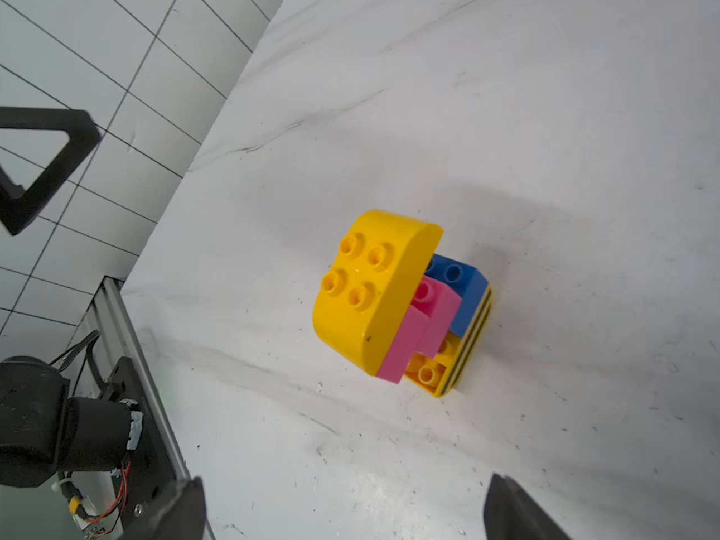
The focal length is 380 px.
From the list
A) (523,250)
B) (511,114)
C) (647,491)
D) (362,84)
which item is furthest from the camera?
(362,84)

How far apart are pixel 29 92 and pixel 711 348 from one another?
0.677m

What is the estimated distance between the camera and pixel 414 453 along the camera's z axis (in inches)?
8.29

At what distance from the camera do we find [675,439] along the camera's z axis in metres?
0.153

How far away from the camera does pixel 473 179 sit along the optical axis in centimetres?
25.0

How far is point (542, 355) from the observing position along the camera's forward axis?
0.625 feet

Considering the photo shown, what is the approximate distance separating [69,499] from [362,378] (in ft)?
1.177

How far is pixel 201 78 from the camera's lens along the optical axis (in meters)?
0.576

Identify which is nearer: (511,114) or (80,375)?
(511,114)

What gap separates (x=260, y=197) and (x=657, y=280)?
33.6 centimetres

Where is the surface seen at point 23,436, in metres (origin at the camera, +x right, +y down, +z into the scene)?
(-0.256, 0.118, 0.268)

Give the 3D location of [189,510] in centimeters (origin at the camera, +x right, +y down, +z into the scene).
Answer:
(-3.9, 5.2, 8.2)

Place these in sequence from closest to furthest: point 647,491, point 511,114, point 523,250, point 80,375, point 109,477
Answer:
point 647,491 → point 523,250 → point 511,114 → point 109,477 → point 80,375

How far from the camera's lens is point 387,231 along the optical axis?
0.515 ft

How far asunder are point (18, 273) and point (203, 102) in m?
0.356

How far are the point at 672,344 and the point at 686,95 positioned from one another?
0.116m

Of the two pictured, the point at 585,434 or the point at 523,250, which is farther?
the point at 523,250

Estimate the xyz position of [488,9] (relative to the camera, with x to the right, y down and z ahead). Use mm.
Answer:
(96, -182, 294)

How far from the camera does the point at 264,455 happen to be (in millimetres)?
275

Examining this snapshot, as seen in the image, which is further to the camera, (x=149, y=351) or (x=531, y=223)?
(x=149, y=351)

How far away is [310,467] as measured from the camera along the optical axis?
0.813ft

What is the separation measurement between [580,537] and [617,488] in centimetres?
2.5

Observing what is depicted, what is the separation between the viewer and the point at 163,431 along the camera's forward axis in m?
0.351
